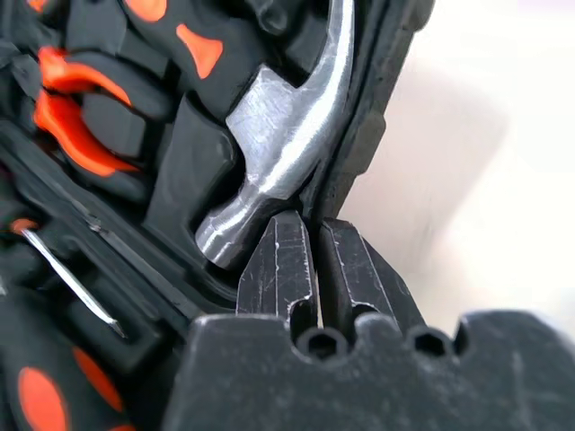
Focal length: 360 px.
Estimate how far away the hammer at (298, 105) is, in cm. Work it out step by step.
Real span ~ 6.8 cm
Endpoints: (200, 251), (354, 24)
Span in the image = sqrt((354 - 200)**2 + (251 - 24)**2) = 274 px
Depth = focal length * real span / span in the image = 360 * 6.8 / 274 = 8.9 cm
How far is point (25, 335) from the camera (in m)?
0.098
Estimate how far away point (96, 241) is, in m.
0.120
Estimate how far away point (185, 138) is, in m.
0.098
